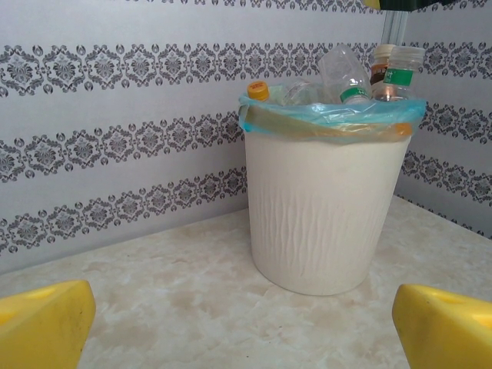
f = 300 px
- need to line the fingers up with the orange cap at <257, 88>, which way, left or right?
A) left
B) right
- B)
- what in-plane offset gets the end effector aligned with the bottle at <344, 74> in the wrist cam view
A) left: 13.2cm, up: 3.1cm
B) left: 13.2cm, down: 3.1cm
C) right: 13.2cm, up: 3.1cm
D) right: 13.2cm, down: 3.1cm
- C)
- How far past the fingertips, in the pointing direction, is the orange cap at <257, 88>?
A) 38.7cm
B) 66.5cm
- A)
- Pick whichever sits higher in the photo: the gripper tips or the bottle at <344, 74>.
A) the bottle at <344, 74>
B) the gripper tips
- A)
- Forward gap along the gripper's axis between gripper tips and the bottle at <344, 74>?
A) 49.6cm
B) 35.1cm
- B)
